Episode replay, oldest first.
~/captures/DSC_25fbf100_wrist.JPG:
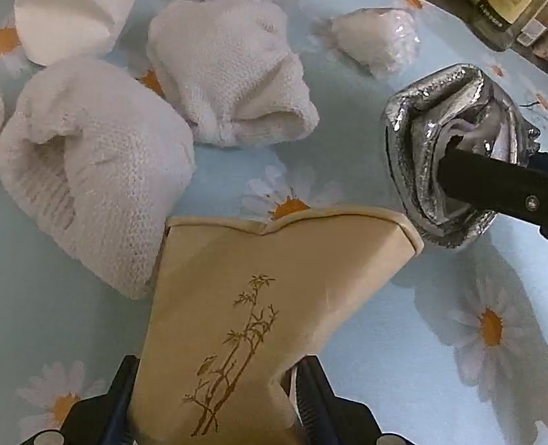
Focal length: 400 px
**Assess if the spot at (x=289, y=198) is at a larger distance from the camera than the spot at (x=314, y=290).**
yep

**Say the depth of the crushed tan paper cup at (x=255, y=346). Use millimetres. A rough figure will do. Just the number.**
84

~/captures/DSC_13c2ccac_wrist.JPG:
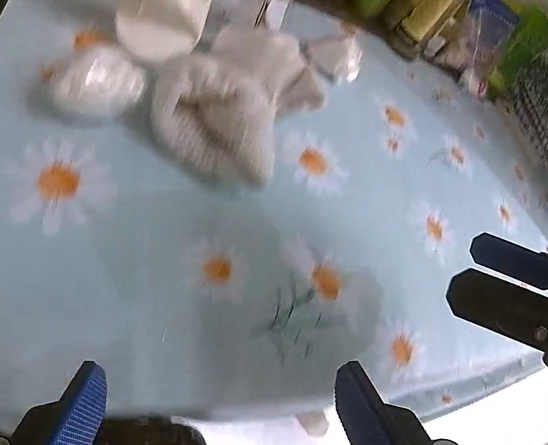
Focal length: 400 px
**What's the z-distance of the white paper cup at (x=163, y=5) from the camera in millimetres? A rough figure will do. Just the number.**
245

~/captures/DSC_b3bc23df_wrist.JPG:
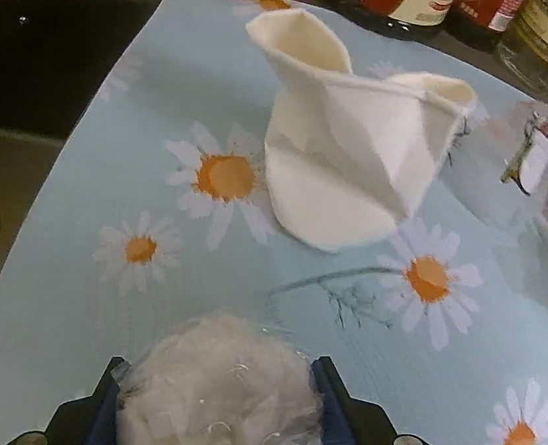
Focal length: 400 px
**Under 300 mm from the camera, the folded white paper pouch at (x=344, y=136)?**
yep

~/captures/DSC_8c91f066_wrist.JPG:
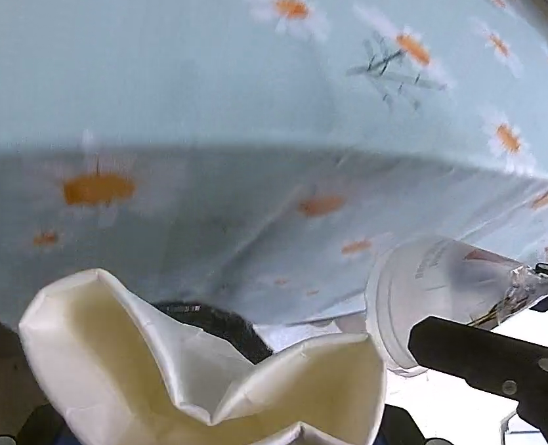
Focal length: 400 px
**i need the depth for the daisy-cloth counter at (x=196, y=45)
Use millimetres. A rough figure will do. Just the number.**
135

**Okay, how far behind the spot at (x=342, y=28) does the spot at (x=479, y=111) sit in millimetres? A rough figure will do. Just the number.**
28

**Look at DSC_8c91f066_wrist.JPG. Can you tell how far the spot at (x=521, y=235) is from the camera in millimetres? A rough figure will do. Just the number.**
371

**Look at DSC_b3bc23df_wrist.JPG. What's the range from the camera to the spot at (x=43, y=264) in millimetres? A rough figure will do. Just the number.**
150

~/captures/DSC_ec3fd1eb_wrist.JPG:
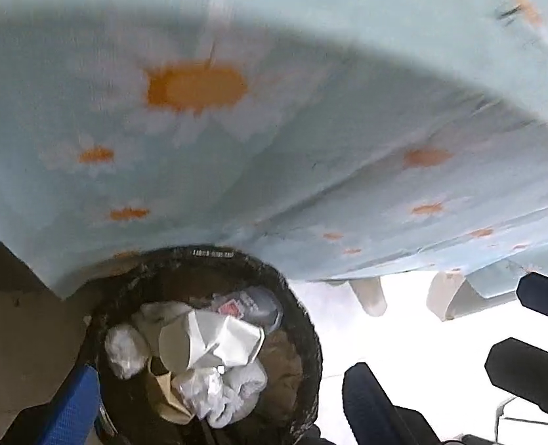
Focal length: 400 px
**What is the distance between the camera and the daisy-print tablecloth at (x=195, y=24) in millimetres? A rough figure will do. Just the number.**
73

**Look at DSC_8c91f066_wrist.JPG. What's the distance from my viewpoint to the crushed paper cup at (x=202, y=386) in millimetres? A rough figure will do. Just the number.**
78

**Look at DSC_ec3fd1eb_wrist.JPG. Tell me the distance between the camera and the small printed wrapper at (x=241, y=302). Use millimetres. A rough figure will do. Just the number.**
425

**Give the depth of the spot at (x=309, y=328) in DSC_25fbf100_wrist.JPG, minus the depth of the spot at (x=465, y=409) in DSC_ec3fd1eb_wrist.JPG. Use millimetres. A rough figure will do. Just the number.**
-1121

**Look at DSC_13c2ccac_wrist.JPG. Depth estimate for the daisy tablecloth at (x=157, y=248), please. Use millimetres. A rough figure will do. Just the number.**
214

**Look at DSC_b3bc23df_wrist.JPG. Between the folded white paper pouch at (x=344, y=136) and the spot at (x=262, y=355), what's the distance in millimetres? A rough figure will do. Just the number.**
73

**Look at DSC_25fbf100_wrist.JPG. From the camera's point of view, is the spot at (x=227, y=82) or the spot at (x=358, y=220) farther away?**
spot at (x=227, y=82)

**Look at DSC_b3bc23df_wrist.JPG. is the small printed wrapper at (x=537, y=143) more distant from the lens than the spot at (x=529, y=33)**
nope

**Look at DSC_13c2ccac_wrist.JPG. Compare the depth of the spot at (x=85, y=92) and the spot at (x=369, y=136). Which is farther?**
spot at (x=369, y=136)

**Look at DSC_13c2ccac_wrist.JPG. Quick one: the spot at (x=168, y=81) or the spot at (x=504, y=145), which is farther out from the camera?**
spot at (x=504, y=145)

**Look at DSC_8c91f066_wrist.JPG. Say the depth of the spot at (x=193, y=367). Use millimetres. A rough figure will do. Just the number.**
80

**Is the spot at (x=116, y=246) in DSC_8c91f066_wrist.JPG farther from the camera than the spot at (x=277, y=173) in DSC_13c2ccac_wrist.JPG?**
nope

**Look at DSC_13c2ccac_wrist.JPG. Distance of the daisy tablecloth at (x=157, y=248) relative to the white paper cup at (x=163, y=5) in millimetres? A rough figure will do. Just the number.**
169

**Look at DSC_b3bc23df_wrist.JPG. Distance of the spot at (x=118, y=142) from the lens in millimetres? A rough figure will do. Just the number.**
184

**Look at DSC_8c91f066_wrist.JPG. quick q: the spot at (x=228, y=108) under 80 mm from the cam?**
nope

